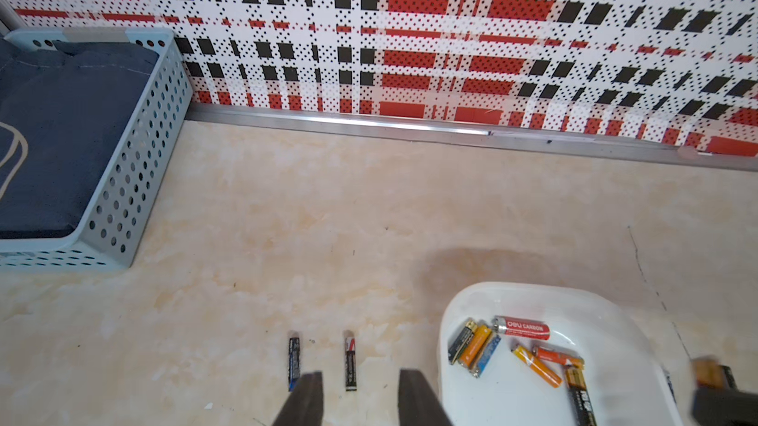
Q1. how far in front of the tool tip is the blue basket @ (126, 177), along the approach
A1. Approximately 24.2 cm

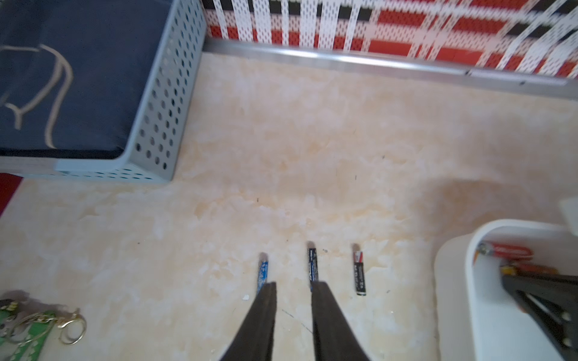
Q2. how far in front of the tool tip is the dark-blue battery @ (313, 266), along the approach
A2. Approximately 9.9 cm

